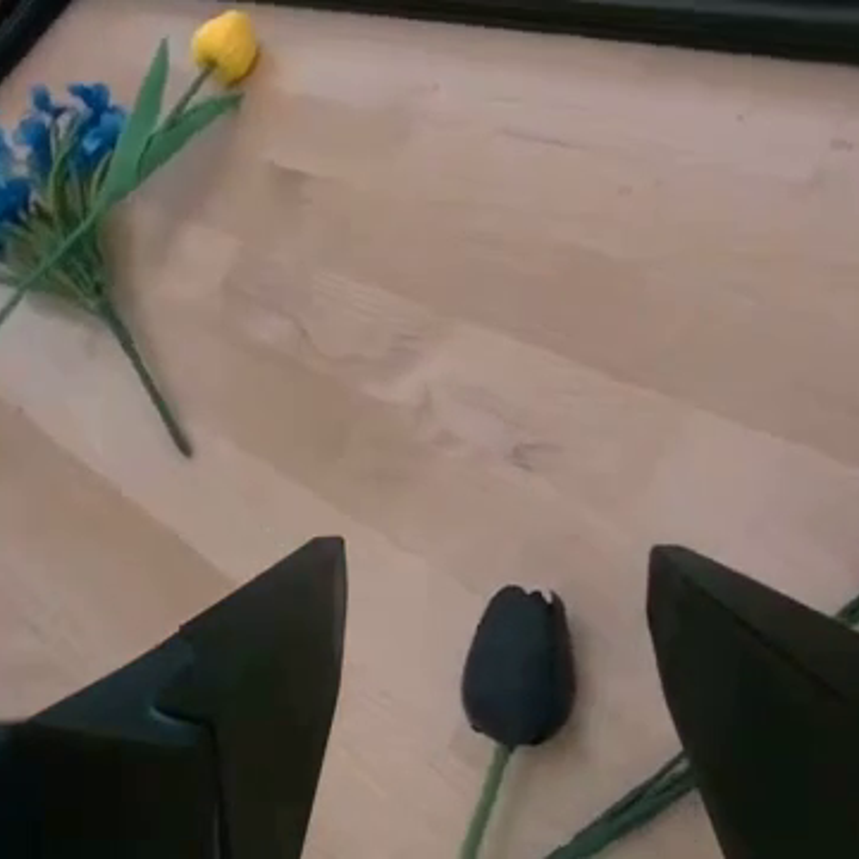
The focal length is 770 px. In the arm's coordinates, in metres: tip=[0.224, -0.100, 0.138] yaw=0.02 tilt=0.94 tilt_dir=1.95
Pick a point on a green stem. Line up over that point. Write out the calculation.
Green stem: pixel (504, 750)
Spot straight below the gripper: (682, 715)
Gap right in the image ≈ -0.052 m
Gap up in the image ≈ -0.009 m
Image right, in the arm's axes = (cos(yaw), sin(yaw)) = (cos(0.02), sin(0.02)) = (1.000, 0.020)
Image up, in the arm's axes = (-sin(yaw), cos(yaw)) = (-0.020, 1.000)
Move = gap right * image right + gap up * image up = -0.052 * (1.000, 0.020) + (-0.009) * (-0.020, 1.000) = (-0.052, -0.010) m
New position = tip + move = (0.224, -0.100) + (-0.052, -0.010) = (0.172, -0.110) m
Length of the move = sqrt((-0.052)^2 + (-0.010)^2) = 0.053 m
Lined up to begin with (within 0.02 m)? 0.053 >= 0.02, so no
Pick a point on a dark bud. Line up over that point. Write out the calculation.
Dark bud: pixel (518, 666)
Spot straight below the gripper: (682, 715)
Gap right in the image ≈ -0.039 m
Gap up in the image ≈ 0.012 m
Image right, in the arm's axes = (cos(yaw), sin(yaw)) = (cos(0.02), sin(0.02)) = (1.000, 0.020)
Image up, in the arm's axes = (-sin(yaw), cos(yaw)) = (-0.020, 1.000)
Move = gap right * image right + gap up * image up = -0.039 * (1.000, 0.020) + 0.012 * (-0.020, 1.000) = (-0.039, 0.011) m
New position = tip + move = (0.224, -0.100) + (-0.039, 0.011) = (0.185, -0.089) m
Length of the move = sqrt((-0.039)^2 + 0.011^2) = 0.041 m
Lined up to begin with (within 0.02 m)? 0.041 >= 0.02, so no
